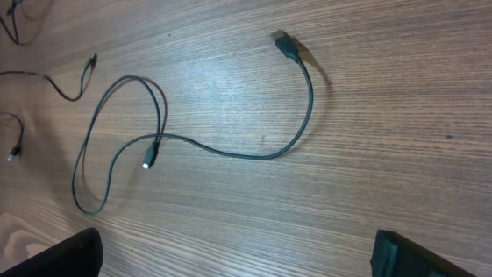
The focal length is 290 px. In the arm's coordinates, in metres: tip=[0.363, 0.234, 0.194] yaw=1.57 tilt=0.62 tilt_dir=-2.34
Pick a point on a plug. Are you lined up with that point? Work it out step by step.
Plug: pixel (283, 39)
Spot straight below the gripper: (339, 173)
Offset right in the picture: about -0.056 m
Offset up in the picture: about 0.136 m
Picture right, in the arm's axes = (cos(yaw), sin(yaw)) = (cos(1.57), sin(1.57)) = (0.001, 1.000)
Picture up, in the arm's axes = (-sin(yaw), cos(yaw)) = (-1.000, 0.001)
Move = offset right * picture right + offset up * picture up = -0.056 * (0.001, 1.000) + 0.136 * (-1.000, 0.001) = (-0.136, -0.056) m
Goal = tip + move = (0.363, 0.234) + (-0.136, -0.056) = (0.227, 0.178) m
Distance to move = sqrt((-0.136)^2 + (-0.056)^2) = 0.147 m
Lined up (within 0.02 m)? 0.147 >= 0.02, so no
